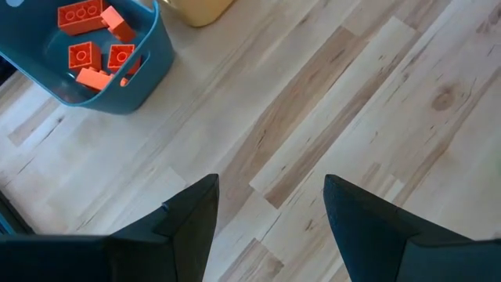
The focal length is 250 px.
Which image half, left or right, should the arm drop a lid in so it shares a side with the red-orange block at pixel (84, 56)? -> Left.
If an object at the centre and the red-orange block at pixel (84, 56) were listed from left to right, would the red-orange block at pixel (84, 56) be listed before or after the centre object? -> Before.
